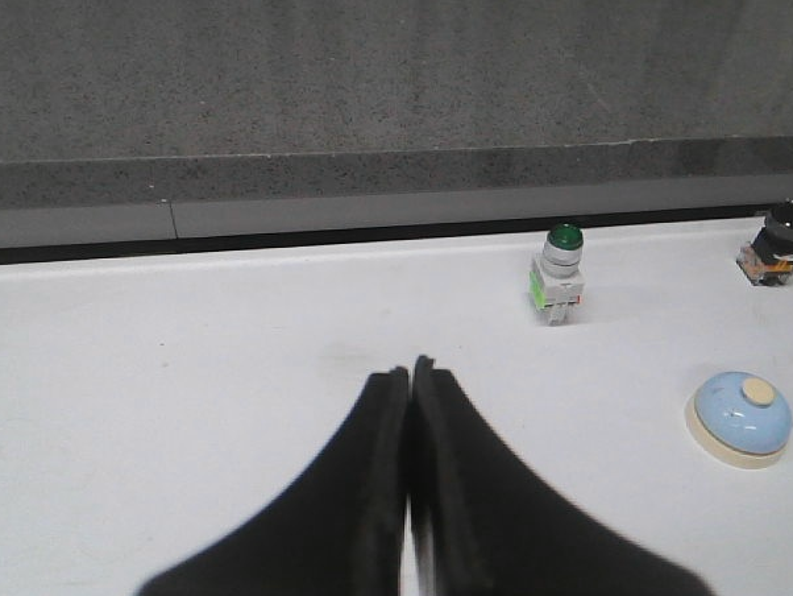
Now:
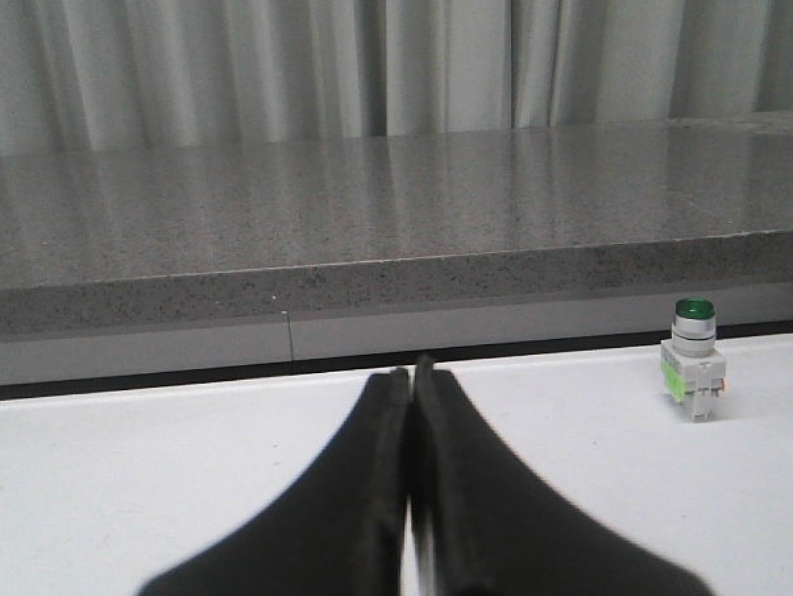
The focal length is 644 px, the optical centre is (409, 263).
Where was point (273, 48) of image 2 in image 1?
out of view
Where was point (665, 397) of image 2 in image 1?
[528, 296]
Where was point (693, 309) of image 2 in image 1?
[564, 240]
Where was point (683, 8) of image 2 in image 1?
out of view
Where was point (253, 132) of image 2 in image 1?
out of view
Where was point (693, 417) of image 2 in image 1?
[549, 321]
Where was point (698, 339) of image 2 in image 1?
[564, 265]
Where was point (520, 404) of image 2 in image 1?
[401, 300]
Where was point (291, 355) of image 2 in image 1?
[176, 234]
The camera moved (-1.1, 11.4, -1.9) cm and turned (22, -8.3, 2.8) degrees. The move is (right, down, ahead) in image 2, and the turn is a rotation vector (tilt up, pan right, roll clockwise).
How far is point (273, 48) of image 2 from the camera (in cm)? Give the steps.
Same point in image 1: out of view, so can't triangulate
Depth by eye: about 102.7 cm
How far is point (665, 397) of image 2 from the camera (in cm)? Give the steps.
Same point in image 1: (528, 296)
Lens distortion: small
With the camera's turn undone = (528, 296) rotated by (-22, 8.3, -2.8) degrees = (655, 560)
Disparity in y = 560 - 397 = 163 px
Pixels from centre = 560 - 263 = 297 px
Depth = (focal length * move down - pixels from centre * move ahead) / disparity = (644 * 11.4 - 297 * (-1.9)) / 163 = (7341.6 - (-564.3)) / 163 = 7905.9 / 163 = 48.5 cm
